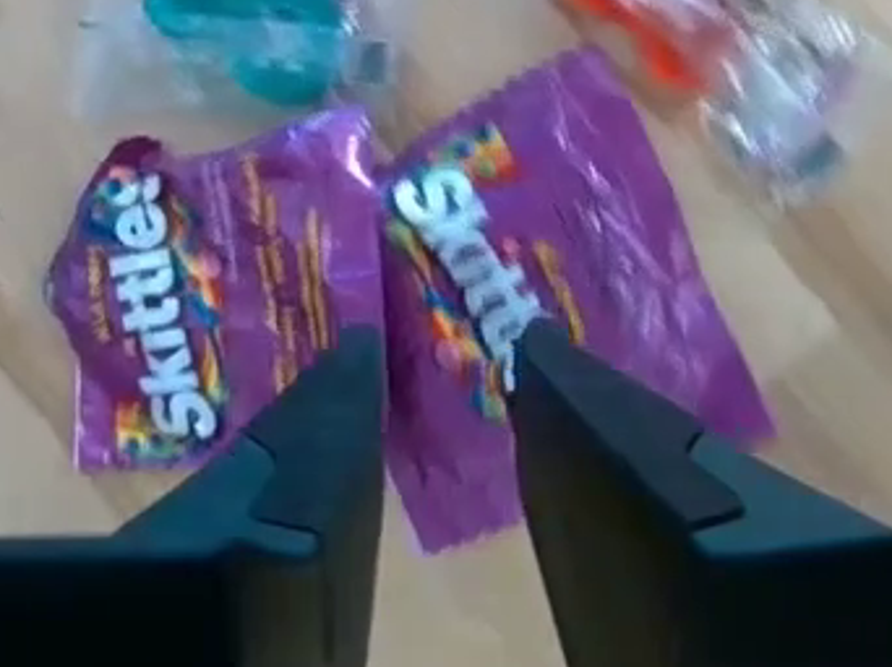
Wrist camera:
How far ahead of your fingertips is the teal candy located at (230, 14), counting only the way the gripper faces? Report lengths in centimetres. About 8.8cm.
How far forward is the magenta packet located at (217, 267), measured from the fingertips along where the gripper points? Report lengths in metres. About 0.065m.
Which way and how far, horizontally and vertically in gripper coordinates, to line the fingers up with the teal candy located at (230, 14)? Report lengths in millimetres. 40mm to the left / 32mm up.
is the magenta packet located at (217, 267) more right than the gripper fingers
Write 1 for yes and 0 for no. 0
